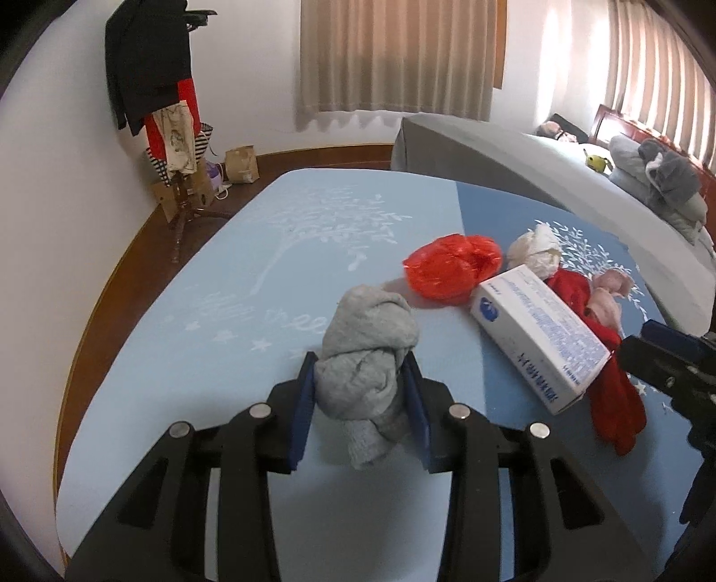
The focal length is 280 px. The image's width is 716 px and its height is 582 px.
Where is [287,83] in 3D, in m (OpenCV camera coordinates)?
(-0.504, -1.438, 1.418)

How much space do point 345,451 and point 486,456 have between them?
0.302ft

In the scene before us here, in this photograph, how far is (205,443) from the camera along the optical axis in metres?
0.064

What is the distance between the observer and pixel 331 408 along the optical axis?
96 millimetres

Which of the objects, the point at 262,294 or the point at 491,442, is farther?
the point at 262,294

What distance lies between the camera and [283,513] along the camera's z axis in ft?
0.332

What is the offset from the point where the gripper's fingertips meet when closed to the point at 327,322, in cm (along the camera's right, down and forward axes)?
(-2.3, -1.5, 6.2)

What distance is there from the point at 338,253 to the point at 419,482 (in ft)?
0.652

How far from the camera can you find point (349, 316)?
0.100 meters

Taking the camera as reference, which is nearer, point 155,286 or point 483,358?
point 483,358

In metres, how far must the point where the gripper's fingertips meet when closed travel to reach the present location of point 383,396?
0.038

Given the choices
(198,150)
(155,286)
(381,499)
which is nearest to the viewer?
(381,499)

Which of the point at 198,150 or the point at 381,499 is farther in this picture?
the point at 198,150

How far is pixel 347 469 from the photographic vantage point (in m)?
0.121

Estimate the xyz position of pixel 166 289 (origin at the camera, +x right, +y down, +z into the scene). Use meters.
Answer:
(-0.185, -0.004, 0.215)

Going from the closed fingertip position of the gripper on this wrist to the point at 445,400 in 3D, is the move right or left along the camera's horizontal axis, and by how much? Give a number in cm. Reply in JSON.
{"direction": "right", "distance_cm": 2.9}

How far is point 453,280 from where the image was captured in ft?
0.576

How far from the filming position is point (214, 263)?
9.54 inches

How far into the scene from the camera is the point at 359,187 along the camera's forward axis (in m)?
0.360

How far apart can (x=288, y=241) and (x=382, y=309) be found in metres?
0.193

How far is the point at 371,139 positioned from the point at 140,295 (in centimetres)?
186.9

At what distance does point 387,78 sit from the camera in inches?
59.36

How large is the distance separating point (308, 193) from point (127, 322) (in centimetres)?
102.3

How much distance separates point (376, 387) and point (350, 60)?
2.015 meters

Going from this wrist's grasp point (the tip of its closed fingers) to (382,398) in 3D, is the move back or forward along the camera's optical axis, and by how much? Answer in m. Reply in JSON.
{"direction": "back", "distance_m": 0.037}

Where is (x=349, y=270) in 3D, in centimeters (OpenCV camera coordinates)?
(-1.0, -2.0, 23.4)

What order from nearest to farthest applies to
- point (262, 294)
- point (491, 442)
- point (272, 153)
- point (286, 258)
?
point (491, 442) < point (262, 294) < point (286, 258) < point (272, 153)
